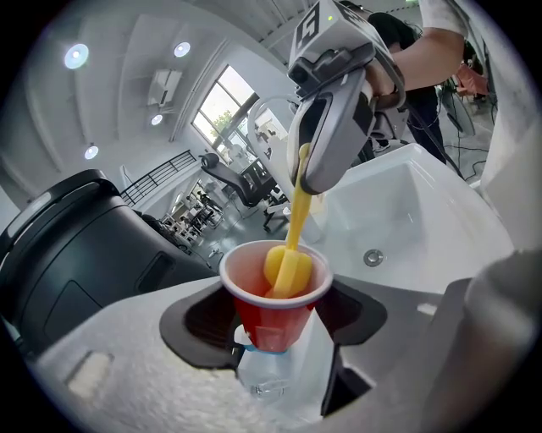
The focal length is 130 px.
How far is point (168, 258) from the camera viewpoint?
28.8cm

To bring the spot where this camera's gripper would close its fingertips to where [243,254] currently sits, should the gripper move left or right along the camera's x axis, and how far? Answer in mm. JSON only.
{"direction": "left", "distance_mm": 36}

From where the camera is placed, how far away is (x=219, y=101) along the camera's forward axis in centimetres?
366.9

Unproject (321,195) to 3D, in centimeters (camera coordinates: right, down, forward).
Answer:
(15.4, -5.3, 39.6)

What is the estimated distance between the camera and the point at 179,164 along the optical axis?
485.4cm

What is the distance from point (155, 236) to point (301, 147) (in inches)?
17.67

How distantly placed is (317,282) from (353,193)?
401 mm

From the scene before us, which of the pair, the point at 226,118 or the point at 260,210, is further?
the point at 226,118

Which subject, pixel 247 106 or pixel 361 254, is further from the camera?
pixel 247 106

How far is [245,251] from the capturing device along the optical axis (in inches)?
4.54

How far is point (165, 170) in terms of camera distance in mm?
4331

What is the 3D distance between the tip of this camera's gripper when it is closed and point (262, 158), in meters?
0.222

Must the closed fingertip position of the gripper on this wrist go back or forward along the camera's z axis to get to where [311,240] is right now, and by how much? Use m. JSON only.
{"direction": "forward", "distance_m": 0.208}

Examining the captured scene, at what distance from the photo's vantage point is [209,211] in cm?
434.7

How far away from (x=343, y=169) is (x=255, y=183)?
1.254 metres

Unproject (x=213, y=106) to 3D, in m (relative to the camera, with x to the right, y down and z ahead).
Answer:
(-2.295, -4.101, 3.824)

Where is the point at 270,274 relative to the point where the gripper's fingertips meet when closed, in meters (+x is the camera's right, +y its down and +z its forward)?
(-0.011, 0.006, 0.004)

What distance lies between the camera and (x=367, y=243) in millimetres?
367

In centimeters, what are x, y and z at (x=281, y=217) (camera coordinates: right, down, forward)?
(10.4, 7.2, 161.2)

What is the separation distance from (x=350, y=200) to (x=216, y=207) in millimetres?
4575

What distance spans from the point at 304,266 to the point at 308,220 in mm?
206

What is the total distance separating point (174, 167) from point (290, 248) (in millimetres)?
6614

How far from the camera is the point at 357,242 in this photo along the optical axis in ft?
1.292

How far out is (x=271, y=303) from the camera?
0.061m

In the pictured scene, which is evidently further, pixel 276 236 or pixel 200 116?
pixel 200 116

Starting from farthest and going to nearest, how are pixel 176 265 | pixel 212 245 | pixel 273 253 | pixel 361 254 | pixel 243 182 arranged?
1. pixel 212 245
2. pixel 243 182
3. pixel 361 254
4. pixel 176 265
5. pixel 273 253

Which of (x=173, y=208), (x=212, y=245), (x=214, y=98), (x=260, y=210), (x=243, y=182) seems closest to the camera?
(x=243, y=182)
